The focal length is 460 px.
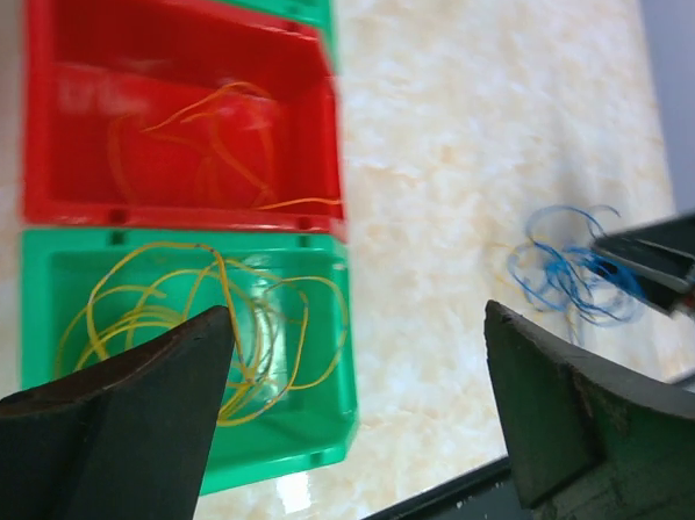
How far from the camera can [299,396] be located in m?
0.305

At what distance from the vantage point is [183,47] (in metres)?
0.254

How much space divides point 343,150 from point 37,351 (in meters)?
0.245

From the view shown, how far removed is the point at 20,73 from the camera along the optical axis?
0.823ft

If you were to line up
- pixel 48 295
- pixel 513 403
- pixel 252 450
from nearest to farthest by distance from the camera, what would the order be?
1. pixel 513 403
2. pixel 48 295
3. pixel 252 450

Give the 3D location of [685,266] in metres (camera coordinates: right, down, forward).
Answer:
(0.263, 0.005, 0.346)

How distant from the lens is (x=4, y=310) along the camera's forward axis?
0.773 ft

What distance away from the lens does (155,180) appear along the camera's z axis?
0.277 metres

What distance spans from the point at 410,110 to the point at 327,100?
0.395 ft

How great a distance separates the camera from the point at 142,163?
0.275 m

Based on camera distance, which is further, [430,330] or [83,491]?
[430,330]

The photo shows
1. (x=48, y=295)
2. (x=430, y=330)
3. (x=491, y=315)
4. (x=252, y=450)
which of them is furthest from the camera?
(x=430, y=330)

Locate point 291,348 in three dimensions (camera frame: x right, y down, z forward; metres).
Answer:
(-0.038, 0.060, 0.310)

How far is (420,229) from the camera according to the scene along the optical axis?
0.385 m

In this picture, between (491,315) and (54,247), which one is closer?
(491,315)

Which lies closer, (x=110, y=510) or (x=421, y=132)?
(x=110, y=510)

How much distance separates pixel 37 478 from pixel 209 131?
268mm

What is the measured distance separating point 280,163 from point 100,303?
14.6 cm

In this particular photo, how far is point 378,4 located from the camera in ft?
1.280

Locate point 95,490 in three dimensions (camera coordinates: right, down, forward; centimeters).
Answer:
(-4.0, 3.7, 7.3)

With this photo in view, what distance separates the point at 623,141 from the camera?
57.6cm

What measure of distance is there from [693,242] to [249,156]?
13.58 inches

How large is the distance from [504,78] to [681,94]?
15.44 inches
